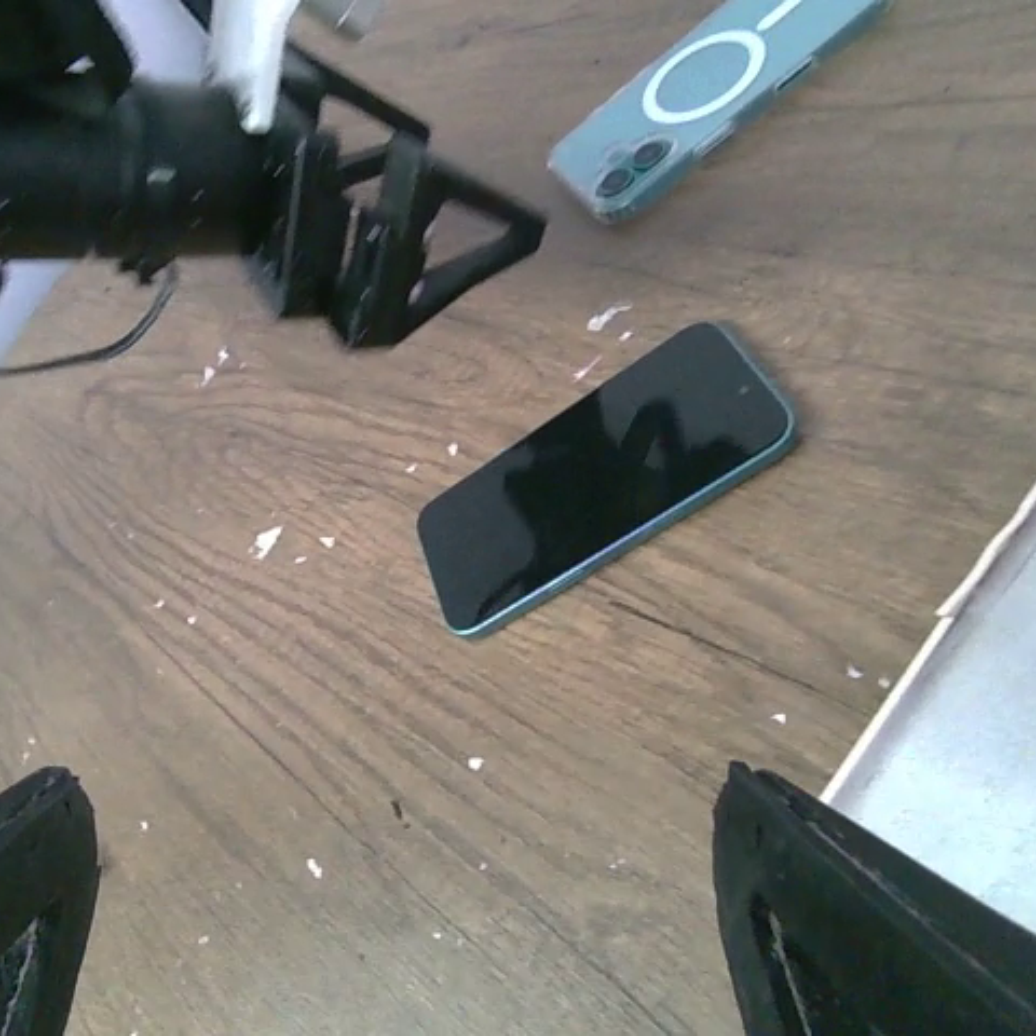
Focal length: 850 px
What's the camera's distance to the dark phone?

31.0 cm

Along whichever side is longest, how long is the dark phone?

14.6 cm

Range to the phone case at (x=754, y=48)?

38.0 cm

